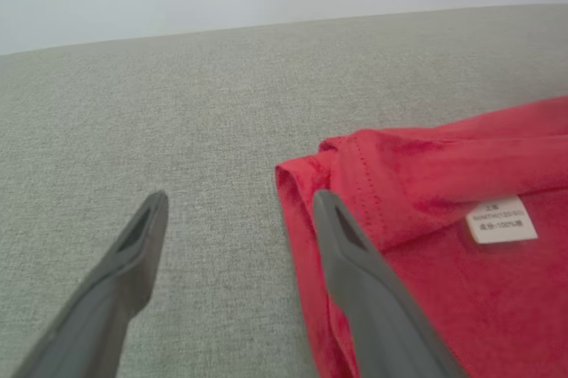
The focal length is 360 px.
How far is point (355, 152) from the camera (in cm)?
15.7
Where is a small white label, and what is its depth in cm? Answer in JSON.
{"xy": [499, 222], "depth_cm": 15.5}
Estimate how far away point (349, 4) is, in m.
0.573
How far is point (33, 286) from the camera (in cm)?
16.7
